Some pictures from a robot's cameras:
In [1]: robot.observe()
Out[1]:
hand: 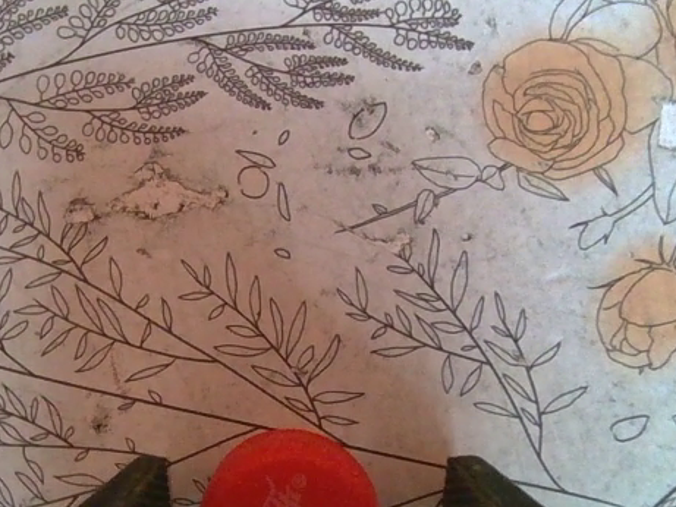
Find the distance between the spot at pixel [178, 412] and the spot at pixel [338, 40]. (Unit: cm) 7 cm
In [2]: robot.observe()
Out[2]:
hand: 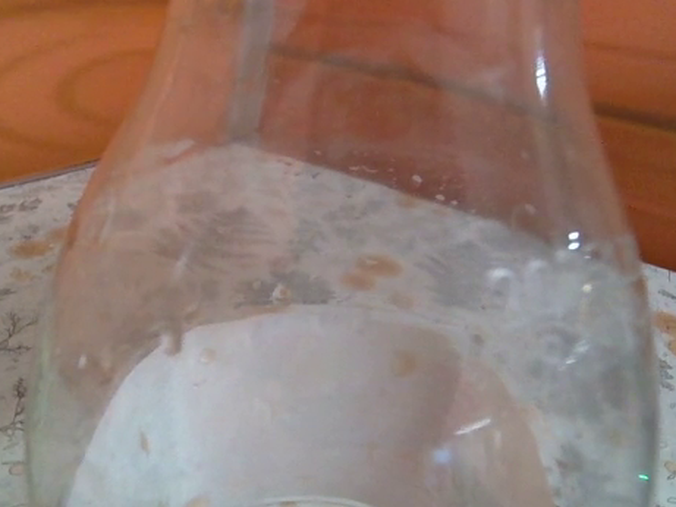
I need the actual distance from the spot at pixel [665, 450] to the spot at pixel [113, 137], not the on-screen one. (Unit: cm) Roughly 62 cm in a straight line.
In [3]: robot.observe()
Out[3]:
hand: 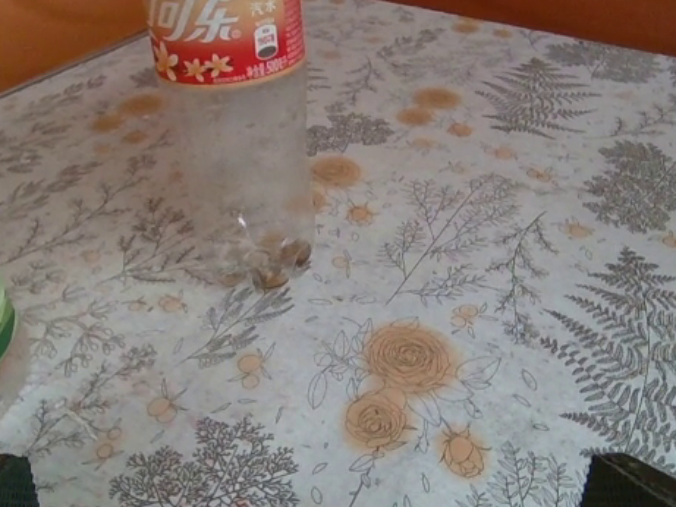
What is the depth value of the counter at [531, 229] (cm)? It's about 36 cm away.
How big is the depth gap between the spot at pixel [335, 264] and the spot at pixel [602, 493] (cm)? Roughly 25 cm.
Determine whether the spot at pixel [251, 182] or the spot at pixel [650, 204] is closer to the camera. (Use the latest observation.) Should be the spot at pixel [251, 182].
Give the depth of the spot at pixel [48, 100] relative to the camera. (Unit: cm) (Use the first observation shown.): Around 10 cm.
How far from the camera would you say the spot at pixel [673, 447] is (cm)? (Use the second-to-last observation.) 33 cm from the camera.
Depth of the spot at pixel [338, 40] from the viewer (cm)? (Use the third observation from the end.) 11 cm or so.
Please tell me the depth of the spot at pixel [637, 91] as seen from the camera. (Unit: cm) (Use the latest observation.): It's 52 cm away.
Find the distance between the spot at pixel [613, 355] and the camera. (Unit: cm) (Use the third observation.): Approximately 29 cm.
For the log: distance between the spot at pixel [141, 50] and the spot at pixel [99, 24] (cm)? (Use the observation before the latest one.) Best guess: 7 cm.
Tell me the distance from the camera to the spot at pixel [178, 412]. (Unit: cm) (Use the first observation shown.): Roughly 10 cm.
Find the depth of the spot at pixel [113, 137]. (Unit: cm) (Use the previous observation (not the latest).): The spot at pixel [113, 137] sits about 68 cm away.
